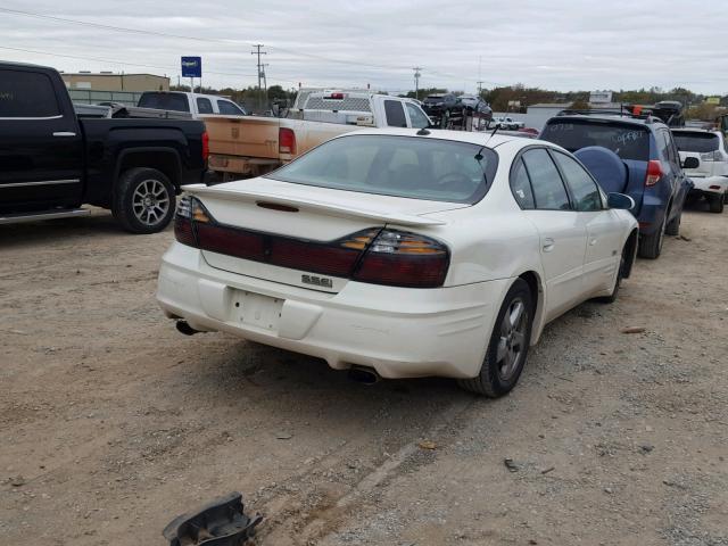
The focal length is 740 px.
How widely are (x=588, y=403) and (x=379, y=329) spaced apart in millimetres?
1693

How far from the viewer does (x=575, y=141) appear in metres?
9.12

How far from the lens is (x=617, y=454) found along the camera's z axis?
3844 millimetres

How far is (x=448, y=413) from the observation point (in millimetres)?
4234

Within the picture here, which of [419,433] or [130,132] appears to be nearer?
[419,433]

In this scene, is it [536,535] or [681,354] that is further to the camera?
[681,354]

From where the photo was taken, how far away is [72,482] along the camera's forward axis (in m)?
3.29

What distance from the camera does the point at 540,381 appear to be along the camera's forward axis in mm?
4855

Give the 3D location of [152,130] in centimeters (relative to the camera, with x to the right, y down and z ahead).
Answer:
(-259, -175, 915)

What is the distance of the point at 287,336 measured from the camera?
12.3 feet

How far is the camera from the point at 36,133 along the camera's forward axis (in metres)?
7.86

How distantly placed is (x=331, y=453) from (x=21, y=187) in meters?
5.62

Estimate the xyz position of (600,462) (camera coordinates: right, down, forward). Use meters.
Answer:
(1.19, 0.95, 3.74)

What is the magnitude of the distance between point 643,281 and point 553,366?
343 centimetres

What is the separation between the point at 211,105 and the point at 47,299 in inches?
455

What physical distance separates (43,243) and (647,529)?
7347mm

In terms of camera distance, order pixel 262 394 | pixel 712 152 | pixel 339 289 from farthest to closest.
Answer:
1. pixel 712 152
2. pixel 262 394
3. pixel 339 289

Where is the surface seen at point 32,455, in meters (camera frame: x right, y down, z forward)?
(-1.56, 0.86, 3.51)

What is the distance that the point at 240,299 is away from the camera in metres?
3.94

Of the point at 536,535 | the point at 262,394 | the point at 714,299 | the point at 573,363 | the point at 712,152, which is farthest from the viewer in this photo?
the point at 712,152

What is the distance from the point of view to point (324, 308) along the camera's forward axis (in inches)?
144

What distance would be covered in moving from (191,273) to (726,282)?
253 inches
